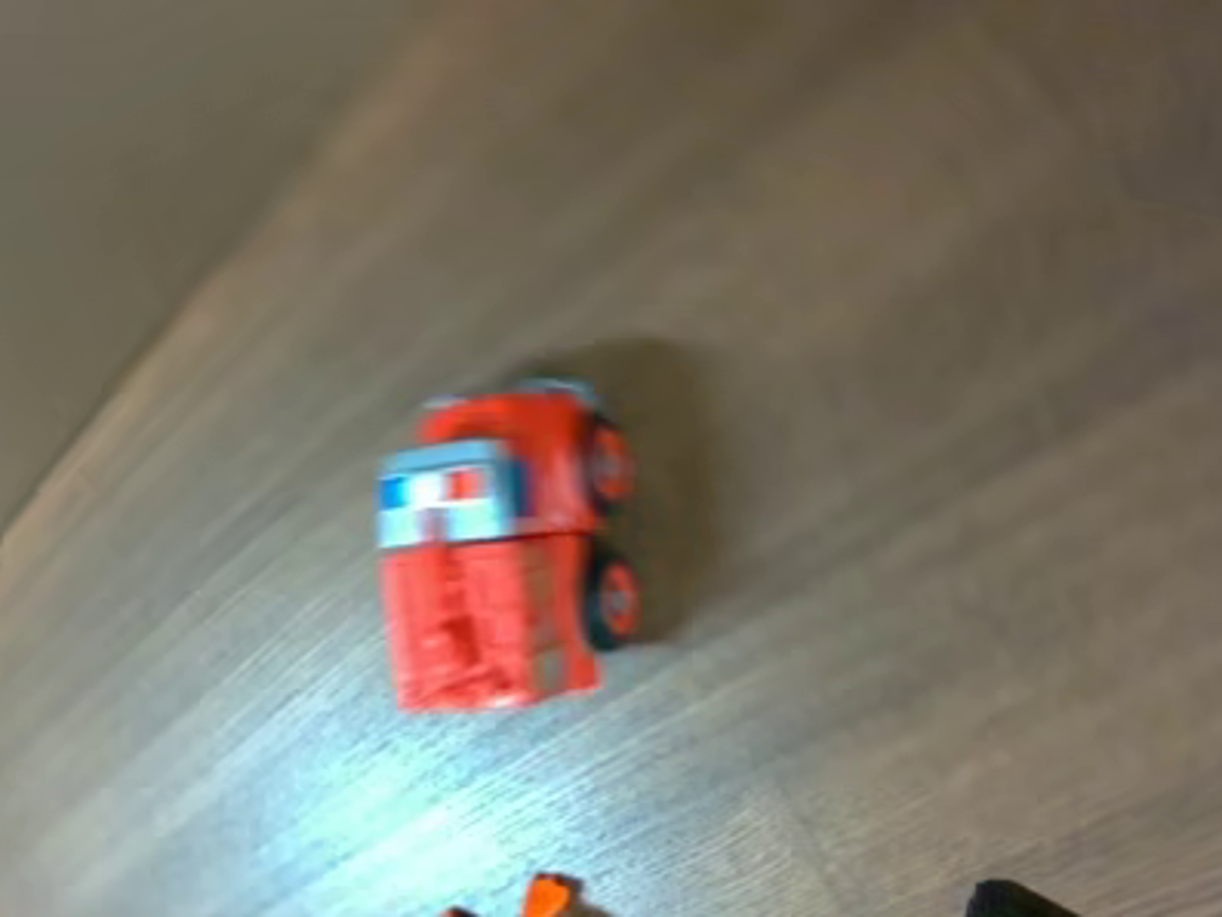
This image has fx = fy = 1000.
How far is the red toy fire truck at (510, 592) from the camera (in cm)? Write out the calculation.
Physical size ≈ 9.0 cm
Endpoints: (500, 396), (516, 704)
Apparent size = sqrt((516 - 500)^2 + (704 - 396)^2) = 308 px
Distance from the camera = focal length * physical size / apparent size = 1000 * 9.0 / 308 = 29.2 cm
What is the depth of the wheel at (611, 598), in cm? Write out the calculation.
Physical size ≈ 3.0 cm
Endpoints: (611, 552), (611, 647)
Apparent size = 647 - 552 = 95 px
Distance from the camera = focal length * physical size / apparent size = 1000 * 3.0 / 95 = 31.6 cm
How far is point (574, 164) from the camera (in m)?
0.330
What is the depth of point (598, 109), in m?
0.324
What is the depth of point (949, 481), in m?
0.277
